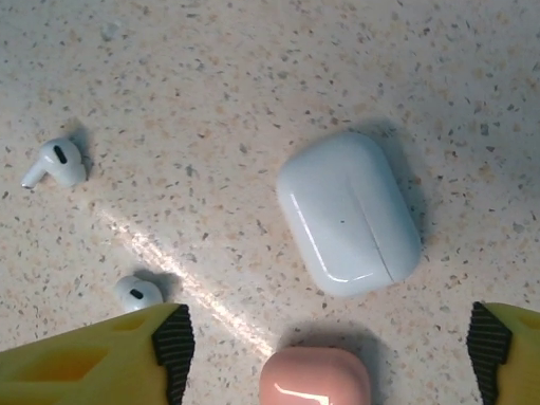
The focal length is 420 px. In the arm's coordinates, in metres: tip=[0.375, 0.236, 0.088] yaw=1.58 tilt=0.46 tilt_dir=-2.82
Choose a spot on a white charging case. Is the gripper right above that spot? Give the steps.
White charging case: pixel (347, 213)
Where the gripper would land: (353, 262)
Gap right in the picture: about -0.002 m
Gap up in the picture: about 0.018 m
Picture right, in the arm's axes = (cos(yaw), sin(yaw)) = (cos(1.58), sin(1.58)) = (-0.009, 1.000)
Picture up, in the arm's axes = (-sin(yaw), cos(yaw)) = (-1.000, -0.009)
Move = gap right * picture right + gap up * picture up = -0.002 * (-0.009, 1.000) + 0.018 * (-1.000, -0.009) = (-0.018, -0.002) m
Goal = tip + move = (0.375, 0.236) + (-0.018, -0.002) = (0.357, 0.234) m
Distance to move = sqrt((-0.018)^2 + (-0.002)^2) = 0.018 m
Lined up (within 0.02 m)? 0.018 < 0.02, so yes
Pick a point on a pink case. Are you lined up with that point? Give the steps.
Pink case: pixel (306, 383)
Where the gripper would land: (353, 262)
Gap right in the picture: about -0.018 m
Gap up in the picture: about -0.047 m
Picture right, in the arm's axes = (cos(yaw), sin(yaw)) = (cos(1.58), sin(1.58)) = (-0.009, 1.000)
Picture up, in the arm's axes = (-sin(yaw), cos(yaw)) = (-1.000, -0.009)
Move = gap right * picture right + gap up * picture up = -0.018 * (-0.009, 1.000) + (-0.047) * (-1.000, -0.009) = (0.047, -0.018) m
Goal = tip + move = (0.375, 0.236) + (0.047, -0.018) = (0.422, 0.218) m
Distance to move = sqrt(0.047^2 + (-0.018)^2) = 0.050 m
Lined up (within 0.02 m)? 0.050 >= 0.02, so no
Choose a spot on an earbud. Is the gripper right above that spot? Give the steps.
Earbud: pixel (137, 293)
Where the gripper would land: (353, 262)
Gap right in the picture: about -0.092 m
Gap up in the picture: about -0.018 m
Picture right, in the arm's axes = (cos(yaw), sin(yaw)) = (cos(1.58), sin(1.58)) = (-0.009, 1.000)
Picture up, in the arm's axes = (-sin(yaw), cos(yaw)) = (-1.000, -0.009)
Move = gap right * picture right + gap up * picture up = -0.092 * (-0.009, 1.000) + (-0.018) * (-1.000, -0.009) = (0.019, -0.092) m
Goal = tip + move = (0.375, 0.236) + (0.019, -0.092) = (0.394, 0.144) m
Distance to move = sqrt(0.019^2 + (-0.092)^2) = 0.094 m
Lined up (within 0.02 m)? 0.094 >= 0.02, so no
